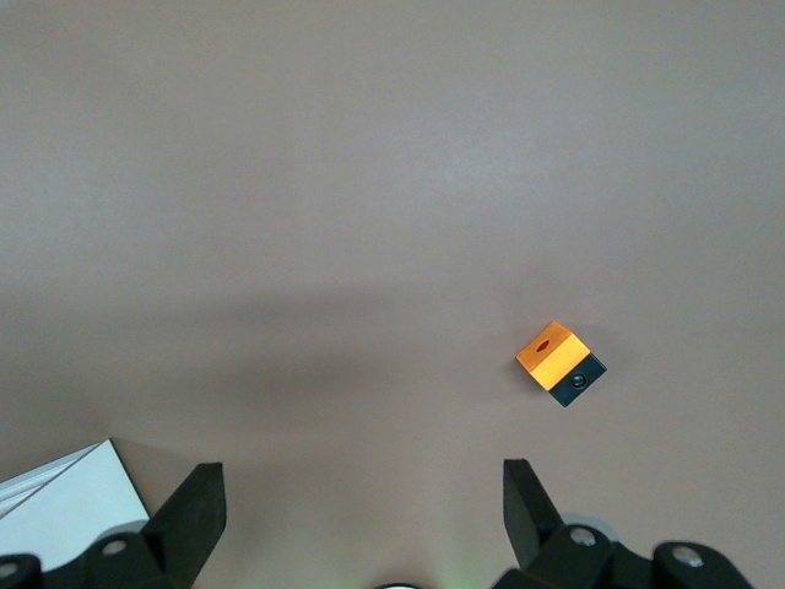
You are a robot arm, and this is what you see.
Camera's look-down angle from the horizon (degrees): 80
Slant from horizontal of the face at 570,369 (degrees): 2
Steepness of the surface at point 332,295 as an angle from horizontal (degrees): 0
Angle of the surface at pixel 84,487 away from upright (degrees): 2
